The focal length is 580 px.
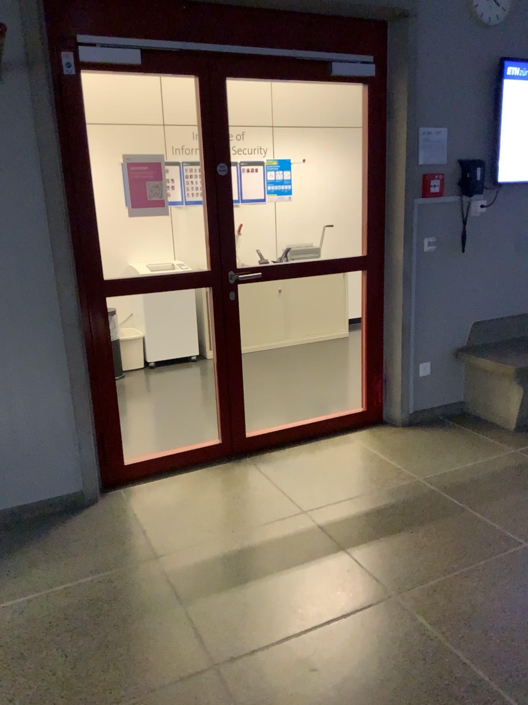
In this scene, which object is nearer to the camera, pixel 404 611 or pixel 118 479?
pixel 404 611

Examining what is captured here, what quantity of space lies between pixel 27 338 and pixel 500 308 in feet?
9.86

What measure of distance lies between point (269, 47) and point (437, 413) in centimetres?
245

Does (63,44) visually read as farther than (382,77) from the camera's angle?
No

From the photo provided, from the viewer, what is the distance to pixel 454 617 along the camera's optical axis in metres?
2.06

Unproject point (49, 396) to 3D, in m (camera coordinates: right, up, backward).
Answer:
(-1.02, -0.25, -2.79)

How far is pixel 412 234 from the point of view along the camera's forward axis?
3535mm

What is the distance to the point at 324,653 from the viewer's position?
1915 mm

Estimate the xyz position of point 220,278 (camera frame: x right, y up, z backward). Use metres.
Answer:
(-0.23, 0.36, -3.16)

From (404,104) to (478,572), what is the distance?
8.07 ft

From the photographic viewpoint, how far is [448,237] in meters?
3.65

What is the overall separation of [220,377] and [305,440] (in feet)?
2.31

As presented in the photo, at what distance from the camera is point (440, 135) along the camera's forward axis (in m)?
3.47

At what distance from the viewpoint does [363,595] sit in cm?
218

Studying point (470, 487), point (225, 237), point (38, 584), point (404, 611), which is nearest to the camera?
point (404, 611)

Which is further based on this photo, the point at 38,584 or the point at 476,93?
the point at 476,93

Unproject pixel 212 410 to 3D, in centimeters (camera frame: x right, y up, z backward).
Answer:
(-37, -47, -422)

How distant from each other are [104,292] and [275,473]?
1.32 m

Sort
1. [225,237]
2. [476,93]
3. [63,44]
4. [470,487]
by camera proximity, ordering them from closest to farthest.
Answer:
[63,44] → [470,487] → [225,237] → [476,93]

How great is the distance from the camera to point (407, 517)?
106 inches

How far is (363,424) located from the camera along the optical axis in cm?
377

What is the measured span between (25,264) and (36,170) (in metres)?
0.41

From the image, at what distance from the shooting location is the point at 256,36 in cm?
298
